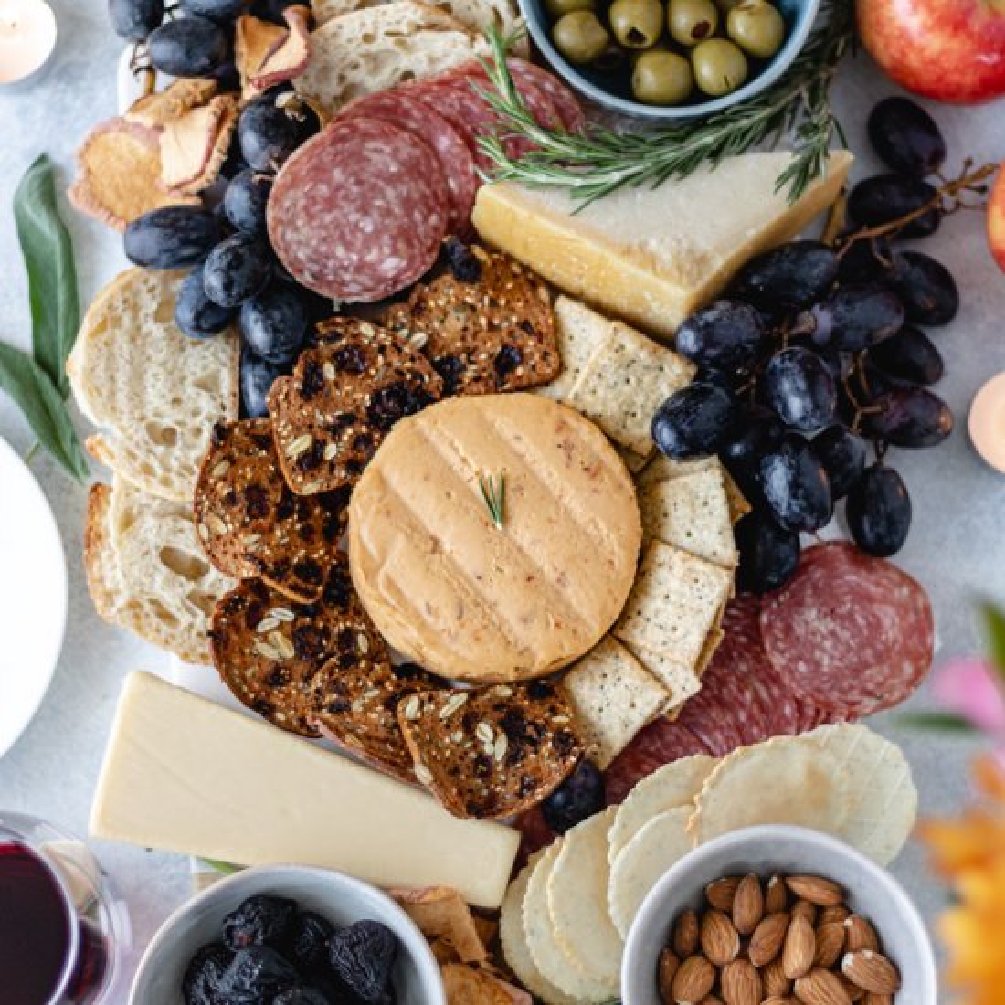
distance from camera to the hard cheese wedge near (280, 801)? I'd say 67.8 centimeters.
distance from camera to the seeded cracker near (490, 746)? I'd say 68.0 centimeters.
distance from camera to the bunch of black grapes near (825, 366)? I'd say 66.0 centimeters.
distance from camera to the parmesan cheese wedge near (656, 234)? I'd say 67.4 centimeters.
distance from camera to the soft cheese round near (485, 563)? I'd say 67.7 centimeters.
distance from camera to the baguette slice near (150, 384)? I'd say 70.0 centimeters.
